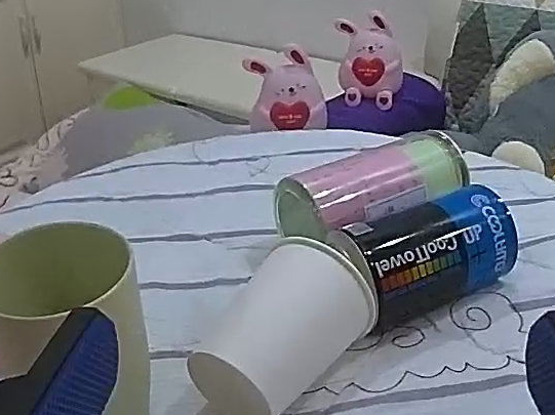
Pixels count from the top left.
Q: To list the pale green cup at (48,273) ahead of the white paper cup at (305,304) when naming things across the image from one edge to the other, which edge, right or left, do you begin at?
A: left
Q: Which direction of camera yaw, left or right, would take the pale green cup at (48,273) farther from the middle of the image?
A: right
